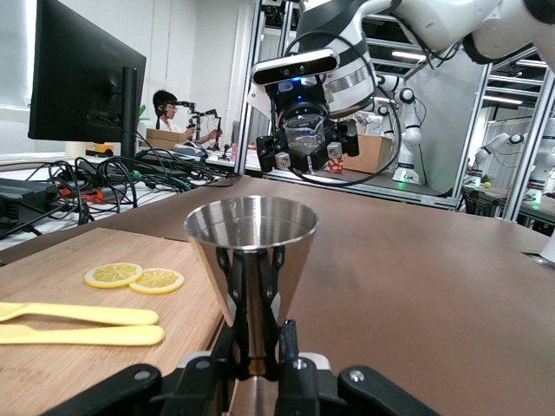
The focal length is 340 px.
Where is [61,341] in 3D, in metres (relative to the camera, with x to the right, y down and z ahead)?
(-0.165, 0.098, 0.250)

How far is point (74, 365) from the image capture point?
0.232m

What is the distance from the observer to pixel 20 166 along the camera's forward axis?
91.7 centimetres

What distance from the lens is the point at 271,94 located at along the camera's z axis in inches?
14.64

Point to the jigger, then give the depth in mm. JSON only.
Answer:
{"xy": [252, 252], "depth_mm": 105}

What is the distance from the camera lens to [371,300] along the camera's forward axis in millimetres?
450

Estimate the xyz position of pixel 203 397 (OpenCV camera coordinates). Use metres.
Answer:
(-0.022, 0.052, 0.094)

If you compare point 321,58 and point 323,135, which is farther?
point 323,135

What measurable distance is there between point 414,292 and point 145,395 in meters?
0.467

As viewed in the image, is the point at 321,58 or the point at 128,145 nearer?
the point at 321,58

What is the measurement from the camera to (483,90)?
78.23 inches

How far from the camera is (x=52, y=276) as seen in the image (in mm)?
348

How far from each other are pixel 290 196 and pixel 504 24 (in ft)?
2.692

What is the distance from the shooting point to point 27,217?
1.705ft

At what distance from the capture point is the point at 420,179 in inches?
109.66

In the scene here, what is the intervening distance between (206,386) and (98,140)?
1096 mm

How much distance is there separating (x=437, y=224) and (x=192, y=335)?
38.69 inches

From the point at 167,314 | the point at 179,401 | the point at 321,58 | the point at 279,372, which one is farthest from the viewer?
the point at 321,58
